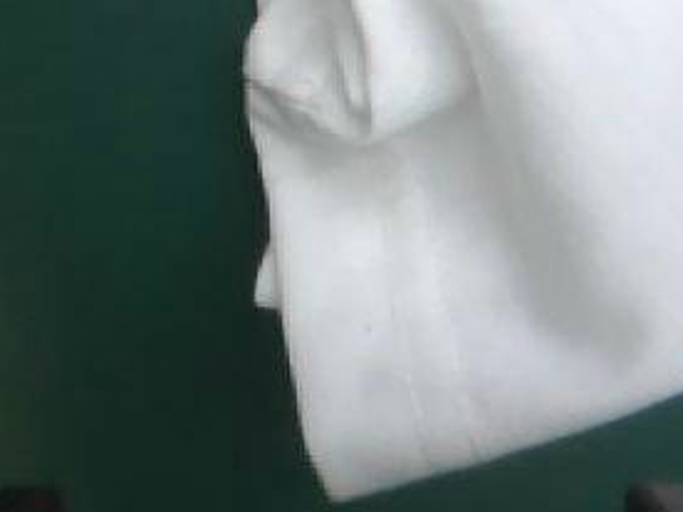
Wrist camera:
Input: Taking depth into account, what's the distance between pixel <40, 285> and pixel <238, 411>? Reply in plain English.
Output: distance from pixel <40, 285> to pixel <238, 411> is roughly 0.037 m
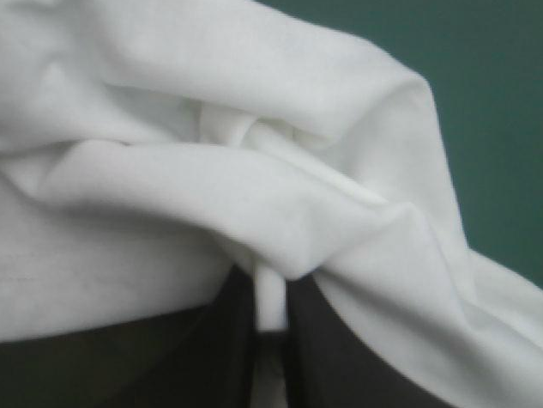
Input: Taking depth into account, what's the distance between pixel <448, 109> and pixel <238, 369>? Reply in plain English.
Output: distance from pixel <448, 109> to pixel <238, 369> is roughly 0.097 m
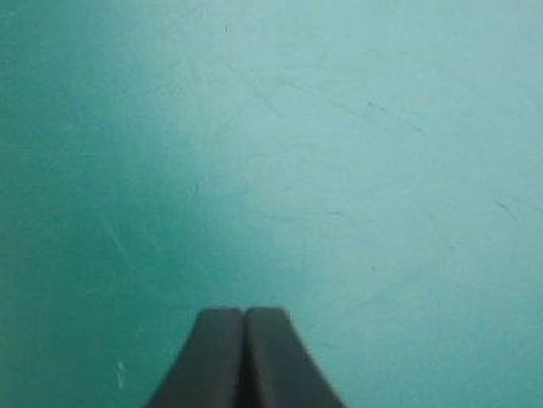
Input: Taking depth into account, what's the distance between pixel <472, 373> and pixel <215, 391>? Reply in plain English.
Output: distance from pixel <472, 373> to pixel <215, 391> is roughly 0.218 m
